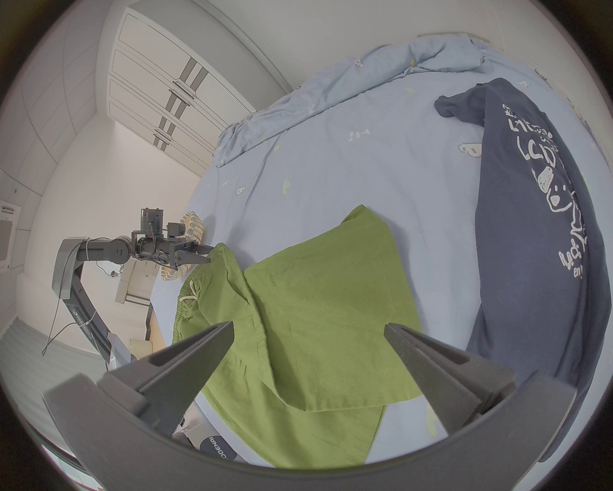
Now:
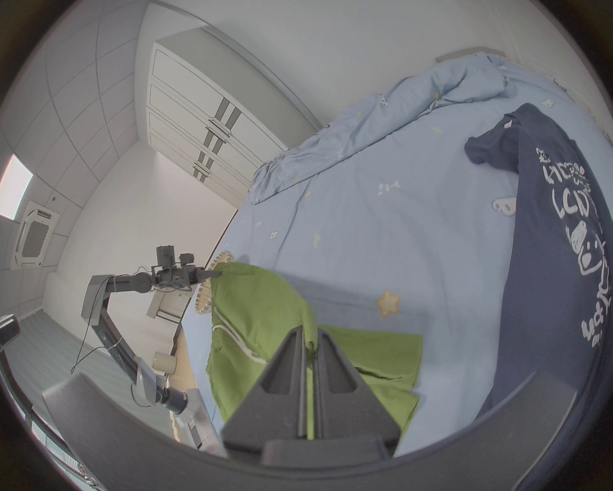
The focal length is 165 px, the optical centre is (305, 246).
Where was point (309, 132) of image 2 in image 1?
[279, 96]
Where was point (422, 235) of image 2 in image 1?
[391, 170]
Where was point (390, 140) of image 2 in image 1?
[362, 97]
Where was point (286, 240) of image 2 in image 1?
[253, 192]
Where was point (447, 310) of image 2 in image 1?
[421, 232]
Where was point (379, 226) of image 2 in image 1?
[349, 166]
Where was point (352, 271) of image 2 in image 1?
[323, 208]
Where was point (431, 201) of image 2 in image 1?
[400, 143]
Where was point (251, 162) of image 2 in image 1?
[217, 126]
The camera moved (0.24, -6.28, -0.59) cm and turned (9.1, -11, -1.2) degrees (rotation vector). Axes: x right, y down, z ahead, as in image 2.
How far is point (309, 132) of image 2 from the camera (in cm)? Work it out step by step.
In image 1: (279, 96)
Lens distortion: too large to triangulate
Estimated depth ≈ 134.8 cm
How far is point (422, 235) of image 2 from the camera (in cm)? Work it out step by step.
In image 1: (391, 170)
Lens distortion: too large to triangulate
Estimated depth ≈ 22.0 cm
